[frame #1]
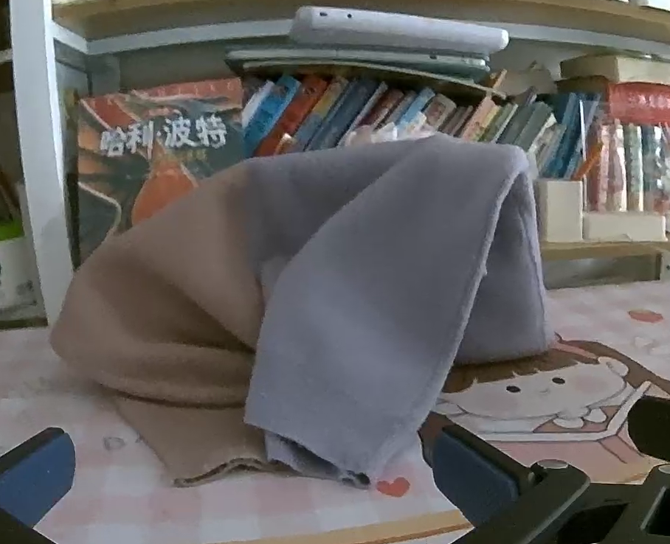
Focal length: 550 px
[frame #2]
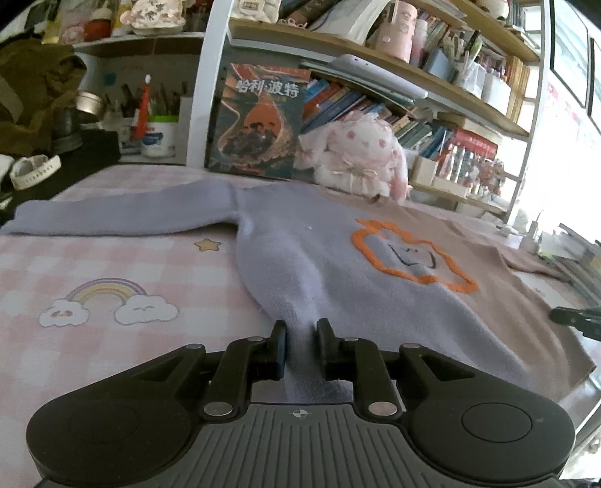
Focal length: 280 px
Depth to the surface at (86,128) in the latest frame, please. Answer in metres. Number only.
0.455
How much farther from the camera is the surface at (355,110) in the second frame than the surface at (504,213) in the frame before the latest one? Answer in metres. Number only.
0.257
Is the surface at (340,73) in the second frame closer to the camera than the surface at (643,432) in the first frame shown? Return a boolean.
False
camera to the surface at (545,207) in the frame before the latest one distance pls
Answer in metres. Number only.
0.616
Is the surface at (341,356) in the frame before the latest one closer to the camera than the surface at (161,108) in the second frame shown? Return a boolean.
True
